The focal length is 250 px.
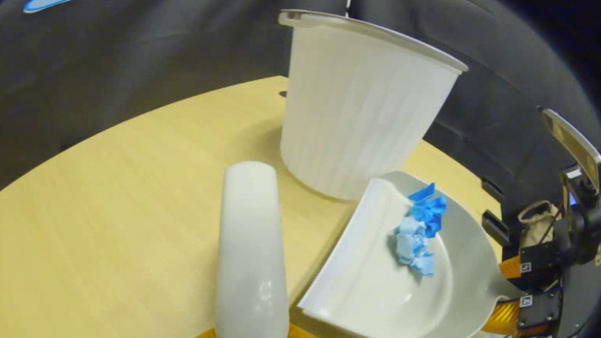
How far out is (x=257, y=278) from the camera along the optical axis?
10.7 cm

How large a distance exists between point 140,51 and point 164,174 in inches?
12.91

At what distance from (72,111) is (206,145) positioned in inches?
11.92

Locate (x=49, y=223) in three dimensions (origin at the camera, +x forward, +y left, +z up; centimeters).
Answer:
(18.4, 31.4, -6.0)

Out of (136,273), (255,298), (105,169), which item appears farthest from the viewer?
(105,169)

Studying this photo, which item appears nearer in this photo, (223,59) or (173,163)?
(173,163)

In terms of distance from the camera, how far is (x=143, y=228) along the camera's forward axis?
0.225 meters

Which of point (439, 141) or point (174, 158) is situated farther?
point (439, 141)

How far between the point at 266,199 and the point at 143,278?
165 millimetres

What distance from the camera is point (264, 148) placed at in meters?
0.388

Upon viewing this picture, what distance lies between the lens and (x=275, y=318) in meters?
0.095

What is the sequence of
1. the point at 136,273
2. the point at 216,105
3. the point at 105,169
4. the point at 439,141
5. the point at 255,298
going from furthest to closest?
the point at 439,141
the point at 216,105
the point at 105,169
the point at 136,273
the point at 255,298

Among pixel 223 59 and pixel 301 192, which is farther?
pixel 223 59

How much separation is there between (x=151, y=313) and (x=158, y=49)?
20.78 inches

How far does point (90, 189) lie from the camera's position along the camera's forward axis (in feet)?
0.808

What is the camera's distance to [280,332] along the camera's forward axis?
92mm

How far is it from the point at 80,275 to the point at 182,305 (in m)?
0.122

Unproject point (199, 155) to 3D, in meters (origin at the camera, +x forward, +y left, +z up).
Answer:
(0.342, 0.145, 0.026)

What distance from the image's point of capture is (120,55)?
0.348 metres

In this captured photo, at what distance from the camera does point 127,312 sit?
0.147 meters

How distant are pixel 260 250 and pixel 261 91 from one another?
1.702 ft

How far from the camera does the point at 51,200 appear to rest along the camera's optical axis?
0.211 m

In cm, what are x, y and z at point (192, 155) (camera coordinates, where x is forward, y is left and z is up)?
(33.9, 15.6, 2.6)
